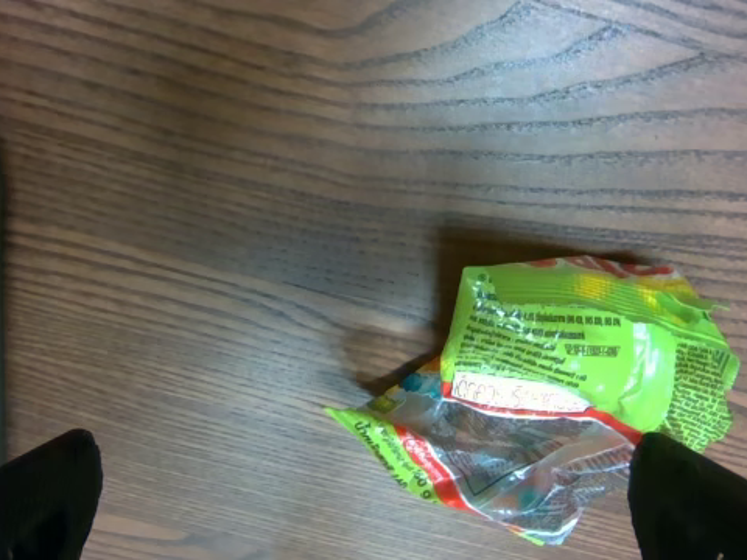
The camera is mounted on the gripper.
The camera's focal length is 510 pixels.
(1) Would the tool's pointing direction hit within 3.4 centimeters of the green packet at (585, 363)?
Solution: no
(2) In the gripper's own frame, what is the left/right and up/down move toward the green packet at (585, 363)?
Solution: right 7.4 centimeters, then down 2.3 centimeters
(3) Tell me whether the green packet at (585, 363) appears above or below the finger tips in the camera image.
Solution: above
